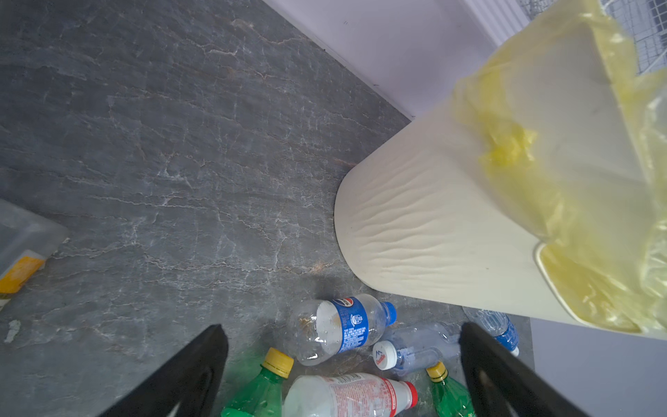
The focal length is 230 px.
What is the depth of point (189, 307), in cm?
24.6
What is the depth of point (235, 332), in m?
0.264
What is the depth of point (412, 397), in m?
0.337
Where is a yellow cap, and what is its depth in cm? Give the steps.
Position in the image: (279, 362)
Edges: (265, 356), (290, 369)
Size in pixels = √((290 − 265)² + (369 − 356)²) = 28 px
Real size ≈ 2.9 cm
Depth = focal length × real size / size in pixels = 230 × 2.9 / 28 = 23.8 cm
